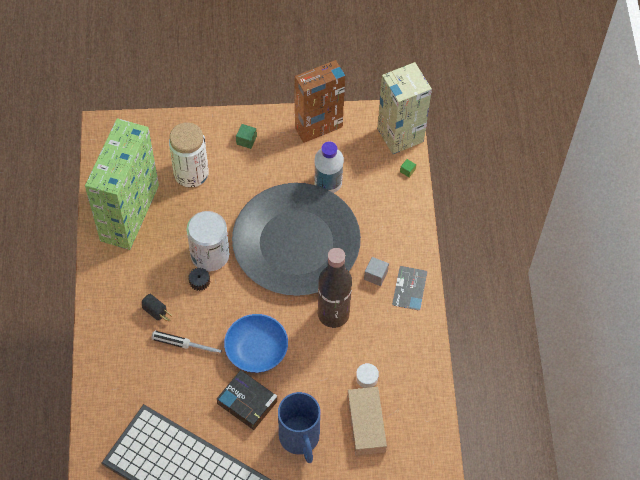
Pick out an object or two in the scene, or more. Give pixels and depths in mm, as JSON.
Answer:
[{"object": "bowl", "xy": [256, 343], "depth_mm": 2457}, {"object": "cylinder", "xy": [367, 375], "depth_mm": 2411}]

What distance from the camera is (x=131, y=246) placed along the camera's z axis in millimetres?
2553

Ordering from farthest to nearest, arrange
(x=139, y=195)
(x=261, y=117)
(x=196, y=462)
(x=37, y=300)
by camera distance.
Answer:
1. (x=37, y=300)
2. (x=261, y=117)
3. (x=139, y=195)
4. (x=196, y=462)

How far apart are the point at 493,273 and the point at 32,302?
1.197 m

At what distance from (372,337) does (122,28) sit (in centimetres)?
172.4

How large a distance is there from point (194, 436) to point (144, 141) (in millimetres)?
545

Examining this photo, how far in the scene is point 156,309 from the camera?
2.453m

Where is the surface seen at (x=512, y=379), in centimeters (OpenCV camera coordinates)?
(48.3, 35.0, 333.7)

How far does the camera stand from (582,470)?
9.689 ft

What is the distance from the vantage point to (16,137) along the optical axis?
3.664 metres

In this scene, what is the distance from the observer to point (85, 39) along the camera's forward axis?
12.557 ft

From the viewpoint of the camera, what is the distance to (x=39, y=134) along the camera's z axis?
366.9cm

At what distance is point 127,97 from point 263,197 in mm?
1260

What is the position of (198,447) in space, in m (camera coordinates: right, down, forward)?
(-0.214, 0.366, 2.346)

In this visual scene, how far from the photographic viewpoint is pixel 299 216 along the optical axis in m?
2.588

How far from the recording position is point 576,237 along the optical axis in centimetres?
291.7

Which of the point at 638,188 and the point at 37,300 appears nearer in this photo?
the point at 638,188

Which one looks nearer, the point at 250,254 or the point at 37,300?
the point at 250,254
